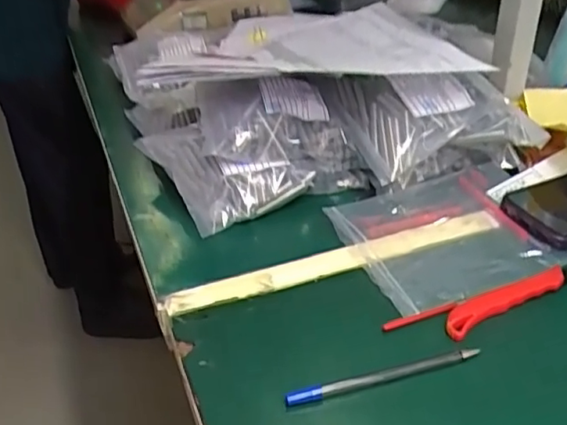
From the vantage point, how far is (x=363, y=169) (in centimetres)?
64.2

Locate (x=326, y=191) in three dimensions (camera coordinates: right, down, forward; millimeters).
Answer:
(46, -23, 638)

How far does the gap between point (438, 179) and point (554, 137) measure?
15.3 cm

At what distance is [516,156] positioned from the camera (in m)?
0.661

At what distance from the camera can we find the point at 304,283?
1.663 ft

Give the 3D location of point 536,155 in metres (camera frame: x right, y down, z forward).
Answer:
(0.276, -0.063, 0.649)

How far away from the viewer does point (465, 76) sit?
0.637 metres

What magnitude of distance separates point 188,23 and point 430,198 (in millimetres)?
775

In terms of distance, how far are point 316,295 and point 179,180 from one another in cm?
23.0

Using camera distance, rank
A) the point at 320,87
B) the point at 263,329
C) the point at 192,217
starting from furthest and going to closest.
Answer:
the point at 320,87
the point at 192,217
the point at 263,329

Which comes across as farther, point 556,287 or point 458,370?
point 556,287

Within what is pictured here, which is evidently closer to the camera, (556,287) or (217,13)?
(556,287)

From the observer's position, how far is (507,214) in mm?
564

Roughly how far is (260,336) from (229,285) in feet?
0.217

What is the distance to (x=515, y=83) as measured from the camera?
70.7cm

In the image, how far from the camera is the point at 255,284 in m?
0.501

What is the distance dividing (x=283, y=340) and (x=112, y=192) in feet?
3.804

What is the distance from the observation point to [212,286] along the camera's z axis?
0.499 m

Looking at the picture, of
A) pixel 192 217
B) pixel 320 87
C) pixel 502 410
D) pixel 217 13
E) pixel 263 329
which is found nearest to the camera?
pixel 502 410

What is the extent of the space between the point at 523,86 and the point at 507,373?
43.3 cm

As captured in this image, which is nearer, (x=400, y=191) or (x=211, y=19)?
(x=400, y=191)

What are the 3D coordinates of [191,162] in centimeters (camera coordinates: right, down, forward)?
(-9.6, -5.1, 61.2)

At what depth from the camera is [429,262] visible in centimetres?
52.7
